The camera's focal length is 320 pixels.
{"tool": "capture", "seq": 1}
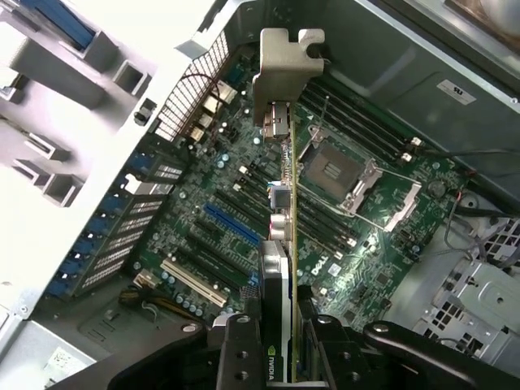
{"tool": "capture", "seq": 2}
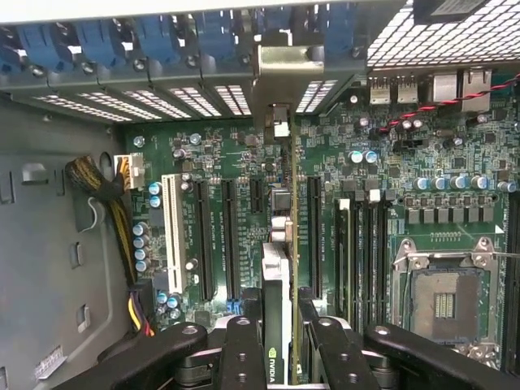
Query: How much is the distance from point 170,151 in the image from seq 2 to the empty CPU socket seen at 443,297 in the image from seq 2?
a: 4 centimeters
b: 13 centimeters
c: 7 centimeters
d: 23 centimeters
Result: d
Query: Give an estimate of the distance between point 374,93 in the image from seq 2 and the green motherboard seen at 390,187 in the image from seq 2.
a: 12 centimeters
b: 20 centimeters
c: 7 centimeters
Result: c
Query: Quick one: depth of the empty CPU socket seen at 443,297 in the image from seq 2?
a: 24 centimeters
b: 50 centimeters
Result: a
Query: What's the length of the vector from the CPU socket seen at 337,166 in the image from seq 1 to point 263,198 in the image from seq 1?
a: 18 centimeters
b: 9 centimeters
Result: b
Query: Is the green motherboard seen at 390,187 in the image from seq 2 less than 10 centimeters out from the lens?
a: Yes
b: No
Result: b
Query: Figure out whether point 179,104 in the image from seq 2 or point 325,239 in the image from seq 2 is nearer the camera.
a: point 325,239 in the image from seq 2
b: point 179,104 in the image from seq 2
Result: b
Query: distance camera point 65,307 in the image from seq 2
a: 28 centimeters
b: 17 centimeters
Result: b
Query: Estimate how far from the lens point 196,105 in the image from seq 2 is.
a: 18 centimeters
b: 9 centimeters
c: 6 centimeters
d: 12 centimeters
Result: a
